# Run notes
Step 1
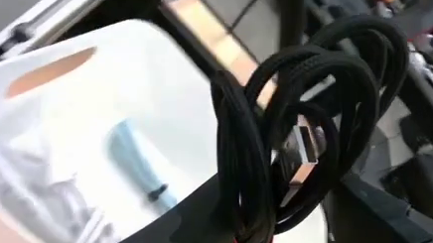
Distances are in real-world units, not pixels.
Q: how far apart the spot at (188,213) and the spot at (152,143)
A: 0.185 meters
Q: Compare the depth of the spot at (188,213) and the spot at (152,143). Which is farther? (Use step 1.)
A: the spot at (152,143)
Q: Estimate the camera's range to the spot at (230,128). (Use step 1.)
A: 0.078 meters
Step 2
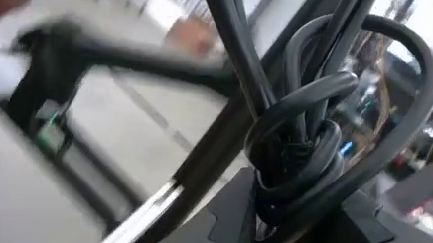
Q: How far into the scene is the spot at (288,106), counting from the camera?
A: 0.085 meters
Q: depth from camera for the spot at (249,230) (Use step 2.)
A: 0.074 meters
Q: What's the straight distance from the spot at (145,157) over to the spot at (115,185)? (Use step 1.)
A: 0.031 meters
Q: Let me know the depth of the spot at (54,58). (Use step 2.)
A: 0.412 meters
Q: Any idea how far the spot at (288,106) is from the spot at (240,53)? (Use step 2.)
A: 0.019 meters
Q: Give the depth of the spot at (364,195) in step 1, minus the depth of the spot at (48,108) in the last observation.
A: -0.368 meters
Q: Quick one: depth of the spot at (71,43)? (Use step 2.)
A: 0.409 meters
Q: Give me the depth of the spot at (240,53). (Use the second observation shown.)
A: 0.085 meters
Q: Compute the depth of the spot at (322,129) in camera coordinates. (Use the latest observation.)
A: 0.093 meters
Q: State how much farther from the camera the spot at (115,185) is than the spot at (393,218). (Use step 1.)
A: 0.157 meters
